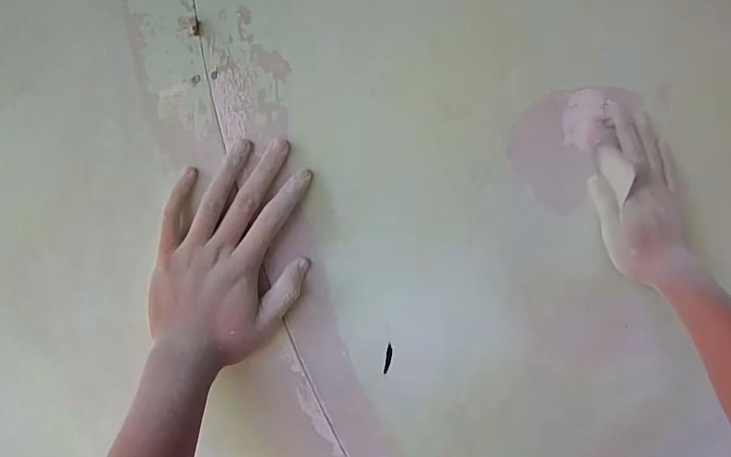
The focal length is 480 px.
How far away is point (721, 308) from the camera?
34.0 cm

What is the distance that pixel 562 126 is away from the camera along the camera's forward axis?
41.5 centimetres

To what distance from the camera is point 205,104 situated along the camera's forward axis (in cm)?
35.7

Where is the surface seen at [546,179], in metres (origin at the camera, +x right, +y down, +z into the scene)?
(0.167, -0.048, 0.423)

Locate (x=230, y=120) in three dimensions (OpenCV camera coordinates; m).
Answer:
(-0.110, -0.085, 0.365)

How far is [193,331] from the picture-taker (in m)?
0.349

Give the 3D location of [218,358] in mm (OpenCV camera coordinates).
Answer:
(-119, 95, 352)

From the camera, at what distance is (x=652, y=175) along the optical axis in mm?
416

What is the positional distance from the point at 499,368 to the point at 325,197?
24.5 centimetres

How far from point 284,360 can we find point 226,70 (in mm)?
248

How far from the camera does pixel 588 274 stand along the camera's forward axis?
454 mm

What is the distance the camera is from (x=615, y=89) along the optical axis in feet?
1.348

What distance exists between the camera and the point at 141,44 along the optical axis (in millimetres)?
336

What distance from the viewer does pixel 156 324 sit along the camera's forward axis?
1.161ft

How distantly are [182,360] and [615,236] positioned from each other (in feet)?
1.310
